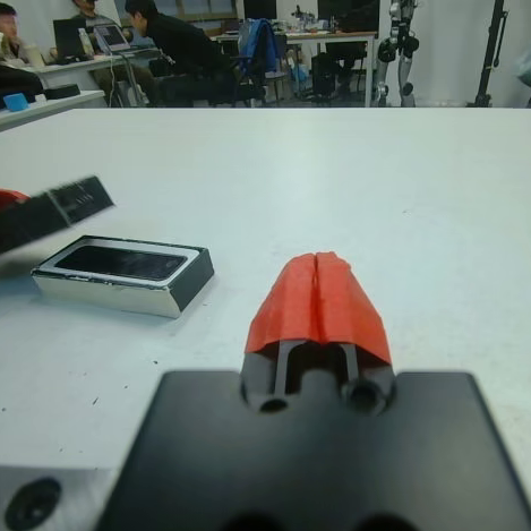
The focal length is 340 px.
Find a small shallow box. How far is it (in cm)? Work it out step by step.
Position in the image: (152, 277)
Edge pixels: (38, 266), (204, 284)
Span in pixels = √((204 - 38)² + (284 - 266)²) = 167 px
True span ≈ 10.8 cm
Distance from the camera = focal length · true span / span in pixels = 340 · 10.8 / 167 = 22.0 cm
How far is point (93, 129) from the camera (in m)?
0.694
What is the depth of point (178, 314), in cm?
20.6
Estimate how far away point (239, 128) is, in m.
0.630
